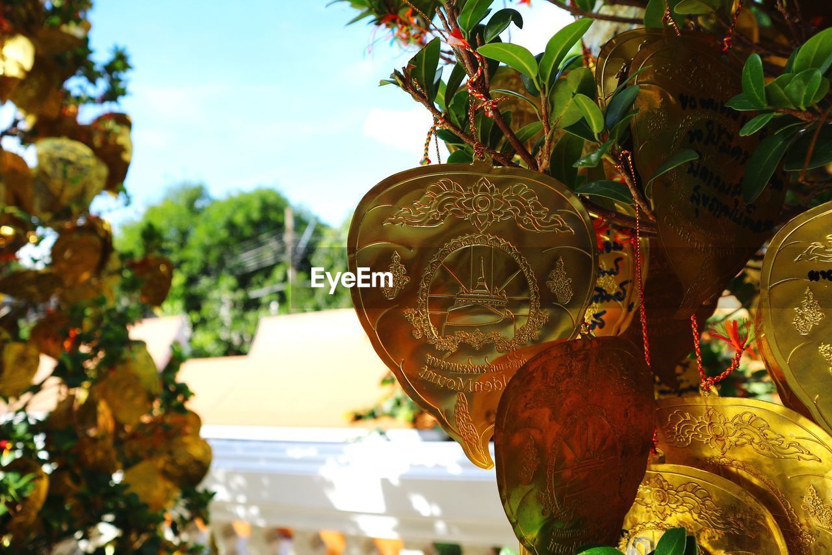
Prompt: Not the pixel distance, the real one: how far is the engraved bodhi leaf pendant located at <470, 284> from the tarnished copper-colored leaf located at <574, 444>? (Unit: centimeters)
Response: Just about 8.9cm.

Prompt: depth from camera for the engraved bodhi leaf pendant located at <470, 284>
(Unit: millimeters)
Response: It's roughly 381mm from the lens.

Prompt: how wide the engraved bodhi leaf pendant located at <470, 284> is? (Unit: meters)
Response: 0.116m, roughly.

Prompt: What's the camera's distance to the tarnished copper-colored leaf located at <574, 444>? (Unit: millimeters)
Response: 368mm, roughly.

